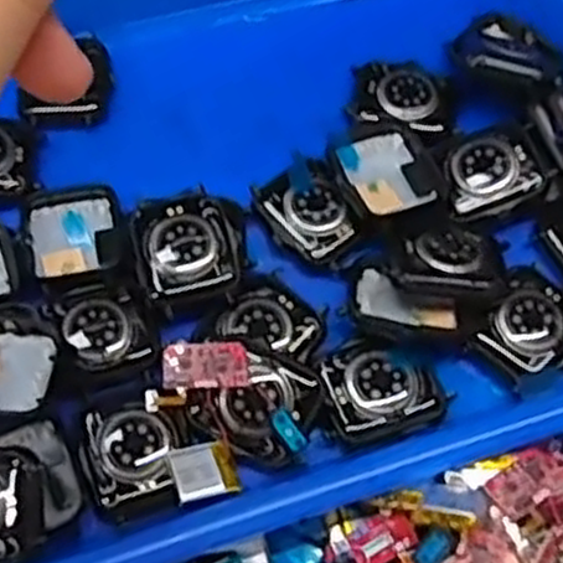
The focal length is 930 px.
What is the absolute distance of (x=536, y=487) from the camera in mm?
296

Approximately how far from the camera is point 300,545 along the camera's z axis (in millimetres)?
316

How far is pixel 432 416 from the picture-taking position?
323mm

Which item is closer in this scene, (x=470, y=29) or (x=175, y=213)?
(x=175, y=213)

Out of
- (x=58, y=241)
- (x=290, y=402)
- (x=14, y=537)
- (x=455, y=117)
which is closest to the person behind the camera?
(x=14, y=537)

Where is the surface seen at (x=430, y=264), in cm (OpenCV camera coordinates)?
(5.3, -0.6, 33.3)

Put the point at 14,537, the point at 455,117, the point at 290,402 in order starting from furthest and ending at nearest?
the point at 455,117
the point at 290,402
the point at 14,537

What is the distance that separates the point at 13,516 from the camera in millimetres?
282

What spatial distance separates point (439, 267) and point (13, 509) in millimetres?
166

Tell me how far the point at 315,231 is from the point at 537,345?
0.292 feet

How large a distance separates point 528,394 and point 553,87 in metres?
0.122

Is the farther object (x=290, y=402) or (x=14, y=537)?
(x=290, y=402)

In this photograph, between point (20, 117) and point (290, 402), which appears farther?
point (20, 117)

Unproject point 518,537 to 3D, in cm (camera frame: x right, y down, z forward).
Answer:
(7.0, 7.6, 28.1)

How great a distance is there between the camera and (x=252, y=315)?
0.328 m

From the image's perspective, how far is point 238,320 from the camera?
1.073ft

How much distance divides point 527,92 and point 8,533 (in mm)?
254

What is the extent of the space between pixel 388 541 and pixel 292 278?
10.0 centimetres

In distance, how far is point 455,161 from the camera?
1.184 ft

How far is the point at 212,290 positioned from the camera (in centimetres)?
32.7

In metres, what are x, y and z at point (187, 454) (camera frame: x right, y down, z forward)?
(-0.031, 0.057, 0.304)

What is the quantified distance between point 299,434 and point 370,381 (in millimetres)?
33

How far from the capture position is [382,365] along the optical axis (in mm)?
326
